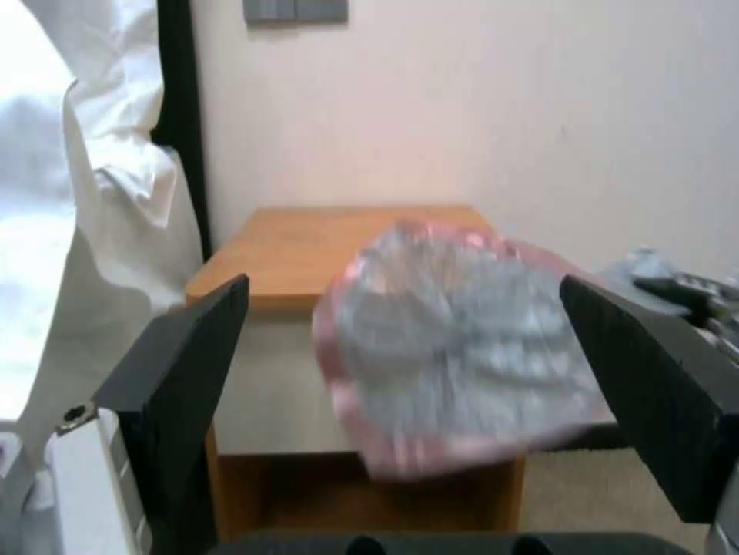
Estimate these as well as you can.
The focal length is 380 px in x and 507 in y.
How far away does the point at (285,506) sit from the point where this was shot? In cm, please. Round it. -> 67 cm
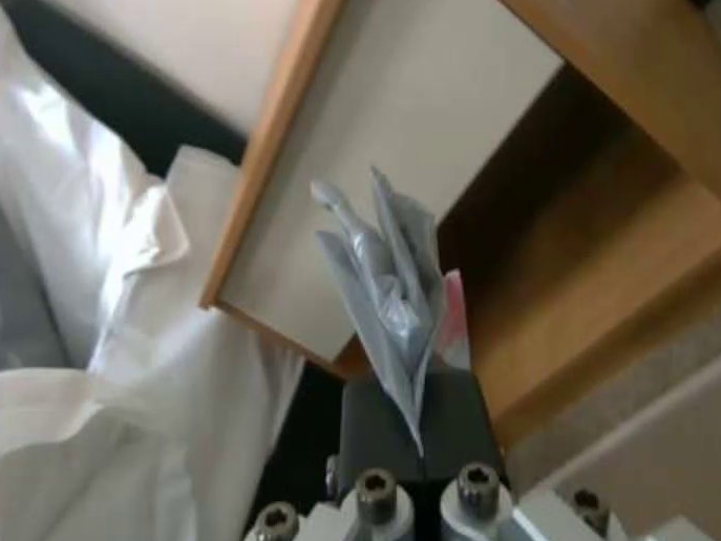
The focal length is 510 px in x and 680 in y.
How far away does the point at (322,45) sit from the point where this was shot? In cm, please. Round it. -> 36 cm
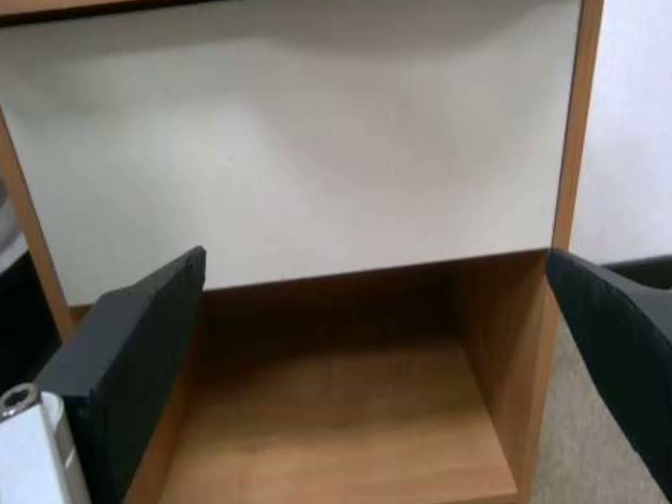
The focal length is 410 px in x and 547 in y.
How far away does the shelf @ (329,427) sit from the point where this was shot? In cm, please. Round it. -> 49 cm
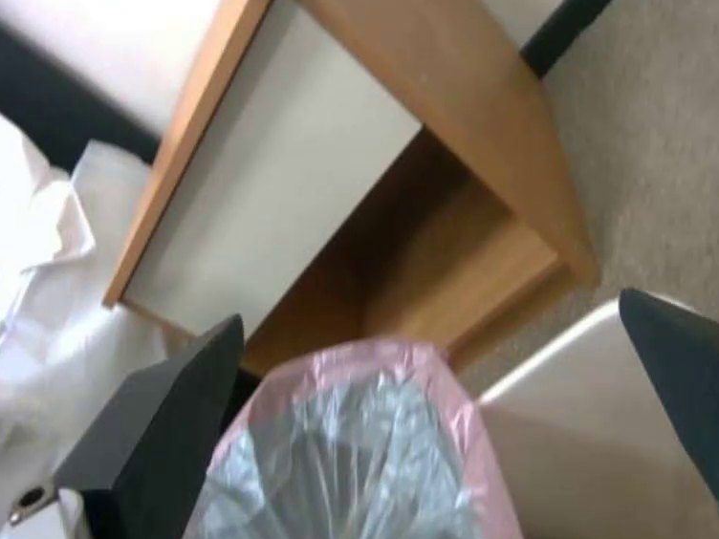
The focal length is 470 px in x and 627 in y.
How far away does the bag @ (358,488) sit from the point where this was shot? In cm, please. Round it. -> 29 cm
